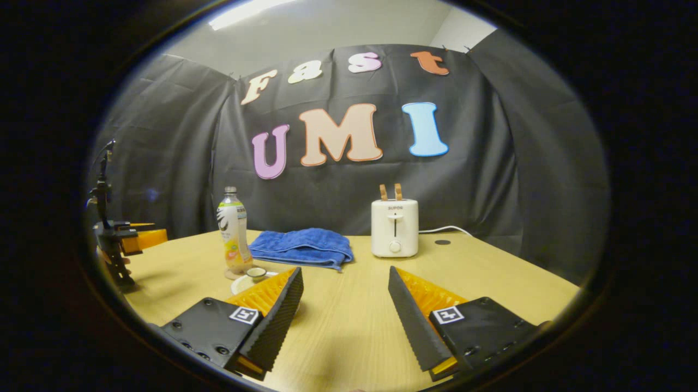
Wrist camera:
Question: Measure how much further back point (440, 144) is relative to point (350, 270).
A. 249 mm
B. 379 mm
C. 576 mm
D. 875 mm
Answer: A

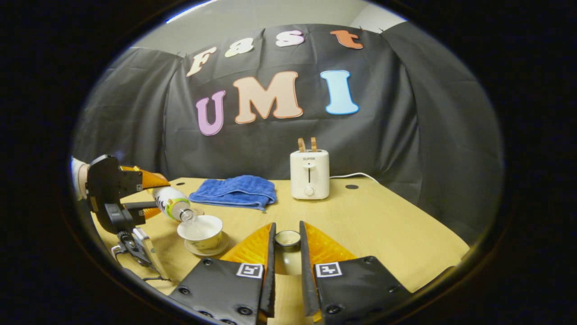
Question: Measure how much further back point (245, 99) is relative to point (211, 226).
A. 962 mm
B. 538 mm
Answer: B

